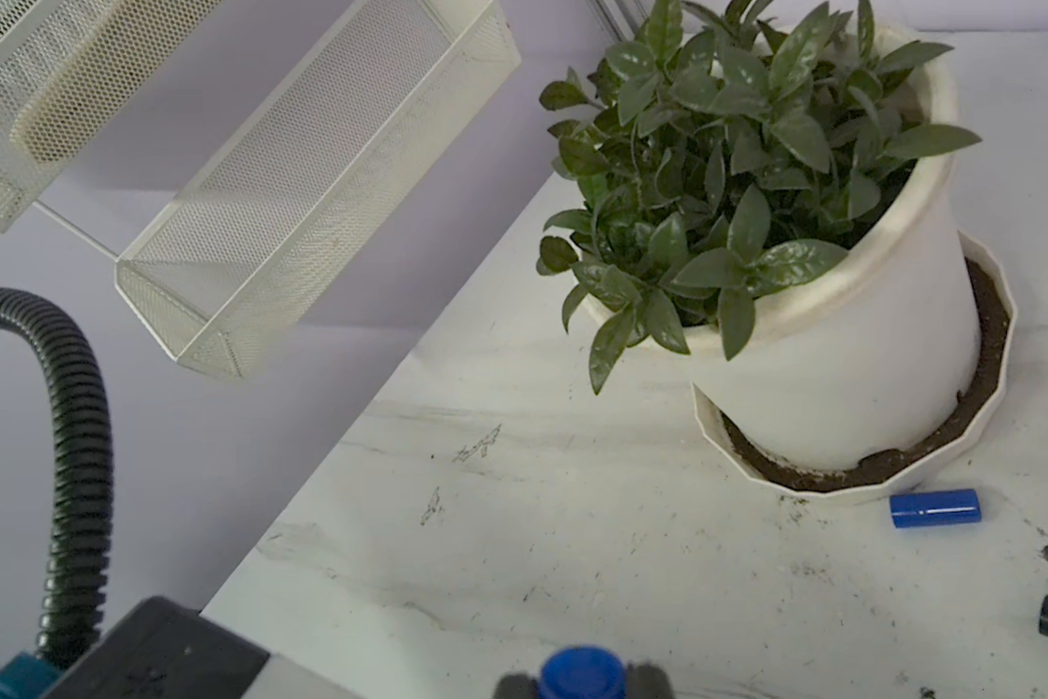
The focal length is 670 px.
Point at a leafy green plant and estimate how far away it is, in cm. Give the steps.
Position in the image: (744, 136)
Endpoints: (574, 276), (873, 13)
Size in the image = √((873 − 574)² + (276 − 13)²) = 398 px
True size ≈ 13.8 cm
Distance from the camera = focal length × true size ÷ size in the image = 670 × 13.8 ÷ 398 = 23.2 cm
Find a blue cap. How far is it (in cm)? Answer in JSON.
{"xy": [931, 508], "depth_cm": 29.1}
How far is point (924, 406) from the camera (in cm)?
30.0
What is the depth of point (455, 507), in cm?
49.2
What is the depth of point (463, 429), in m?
0.54
